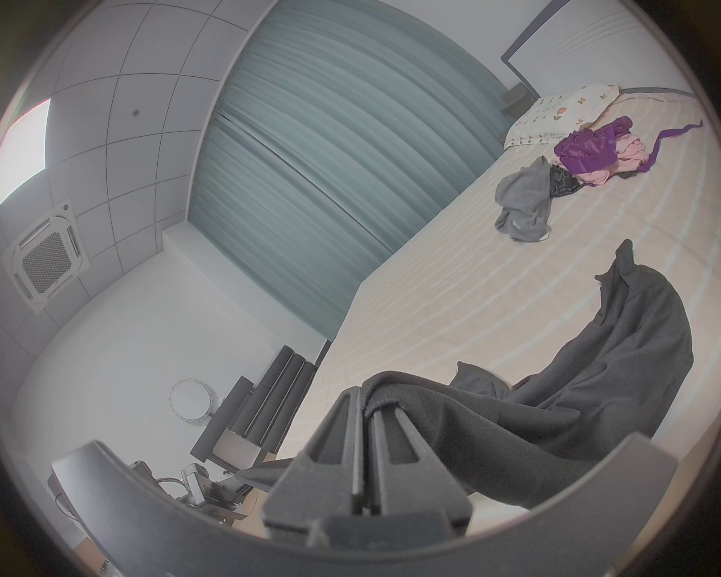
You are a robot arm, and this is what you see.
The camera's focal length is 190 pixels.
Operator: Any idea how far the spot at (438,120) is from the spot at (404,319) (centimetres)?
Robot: ~148.9 centimetres
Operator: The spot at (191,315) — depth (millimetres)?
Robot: The spot at (191,315) sits about 2040 millimetres away.
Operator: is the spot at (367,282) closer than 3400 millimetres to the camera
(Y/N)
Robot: Y
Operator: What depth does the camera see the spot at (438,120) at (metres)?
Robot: About 1.099 metres from the camera.
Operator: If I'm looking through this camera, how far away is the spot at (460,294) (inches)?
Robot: It's about 19.5 inches away.
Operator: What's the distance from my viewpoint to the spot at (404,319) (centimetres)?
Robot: That's 66.2 centimetres.
